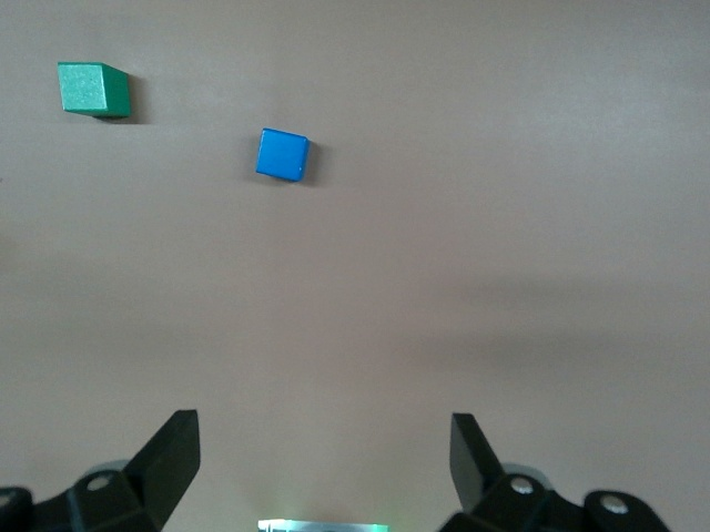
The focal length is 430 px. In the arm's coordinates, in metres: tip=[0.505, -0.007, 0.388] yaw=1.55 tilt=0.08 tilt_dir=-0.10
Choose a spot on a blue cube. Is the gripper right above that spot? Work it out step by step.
Blue cube: pixel (282, 150)
Where the gripper would land: (348, 255)
Offset right in the picture ~ -0.071 m
Offset up in the picture ~ 0.128 m
Picture right, in the arm's axes = (cos(yaw), sin(yaw)) = (cos(1.55), sin(1.55)) = (0.021, 1.000)
Picture up, in the arm's axes = (-sin(yaw), cos(yaw)) = (-1.000, 0.021)
Move = offset right * picture right + offset up * picture up = -0.071 * (0.021, 1.000) + 0.128 * (-1.000, 0.021) = (-0.129, -0.068) m
Target = tip + move = (0.505, -0.007) + (-0.129, -0.068) = (0.376, -0.075) m
Length of the move = sqrt((-0.129)**2 + (-0.068)**2) = 0.146 m
Lined up (within 0.02 m)? 0.146 >= 0.02, so no
